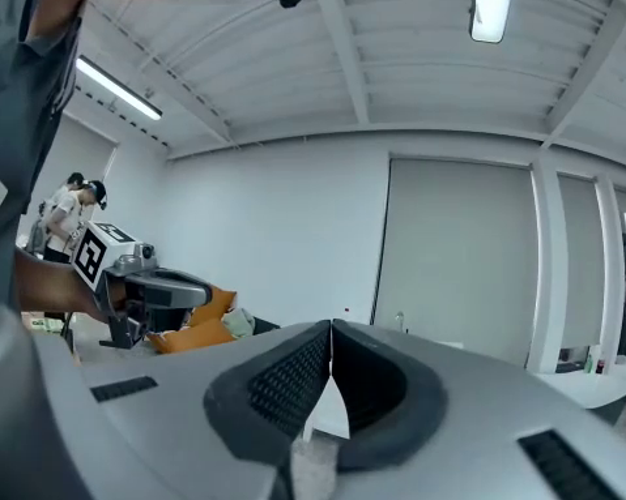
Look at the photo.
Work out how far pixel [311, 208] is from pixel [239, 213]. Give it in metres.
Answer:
about 0.95 m
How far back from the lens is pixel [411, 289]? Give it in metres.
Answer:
about 1.63 m
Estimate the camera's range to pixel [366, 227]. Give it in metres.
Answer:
about 1.68 m
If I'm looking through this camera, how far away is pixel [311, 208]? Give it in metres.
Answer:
about 1.93 m
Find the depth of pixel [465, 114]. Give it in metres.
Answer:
about 1.25 m
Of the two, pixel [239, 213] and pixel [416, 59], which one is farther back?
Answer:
pixel [239, 213]
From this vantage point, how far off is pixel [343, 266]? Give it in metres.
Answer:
about 1.72 m
